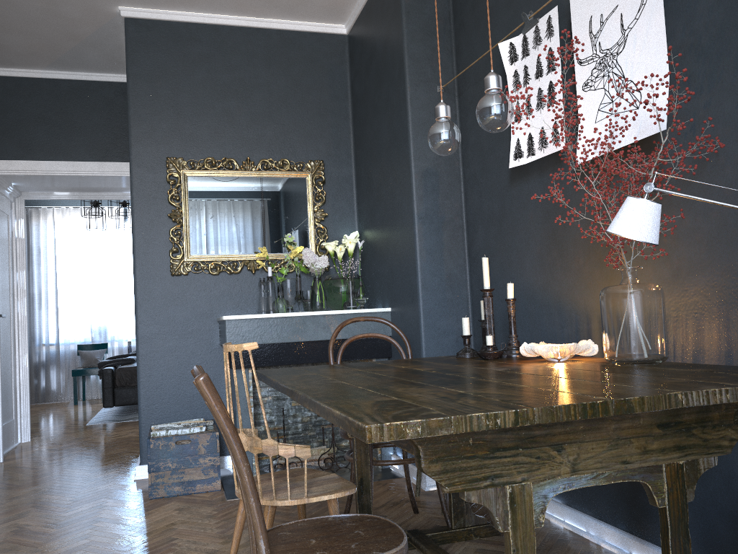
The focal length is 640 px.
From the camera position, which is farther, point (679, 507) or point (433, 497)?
point (433, 497)

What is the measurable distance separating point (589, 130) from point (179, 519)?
251 cm

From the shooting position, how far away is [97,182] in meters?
5.54

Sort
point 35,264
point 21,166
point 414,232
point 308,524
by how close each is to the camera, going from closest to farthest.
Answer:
1. point 308,524
2. point 414,232
3. point 21,166
4. point 35,264

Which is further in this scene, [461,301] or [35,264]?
[35,264]

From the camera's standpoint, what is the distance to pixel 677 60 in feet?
6.62

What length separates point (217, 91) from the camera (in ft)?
14.1

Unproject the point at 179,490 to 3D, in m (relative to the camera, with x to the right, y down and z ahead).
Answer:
(-1.04, 1.11, 3.49)

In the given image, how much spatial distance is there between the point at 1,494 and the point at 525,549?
3.55m

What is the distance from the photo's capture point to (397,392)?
1513mm

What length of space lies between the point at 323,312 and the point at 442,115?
6.18ft

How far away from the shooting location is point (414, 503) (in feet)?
9.61

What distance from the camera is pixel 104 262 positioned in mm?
9315

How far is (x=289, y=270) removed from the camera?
4.31m

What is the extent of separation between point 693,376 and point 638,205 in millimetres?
425

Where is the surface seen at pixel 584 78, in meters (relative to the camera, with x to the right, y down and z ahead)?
(0.78, -0.75, 2.32)

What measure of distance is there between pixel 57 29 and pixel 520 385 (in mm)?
4275

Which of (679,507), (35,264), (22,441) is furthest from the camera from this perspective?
(35,264)

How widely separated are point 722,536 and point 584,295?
3.14 ft

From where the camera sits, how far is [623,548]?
232 cm

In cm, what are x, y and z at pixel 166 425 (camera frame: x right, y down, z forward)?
(-119, 81, 377)

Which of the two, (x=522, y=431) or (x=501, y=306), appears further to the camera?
(x=501, y=306)

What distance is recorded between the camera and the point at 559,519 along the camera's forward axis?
2692 millimetres
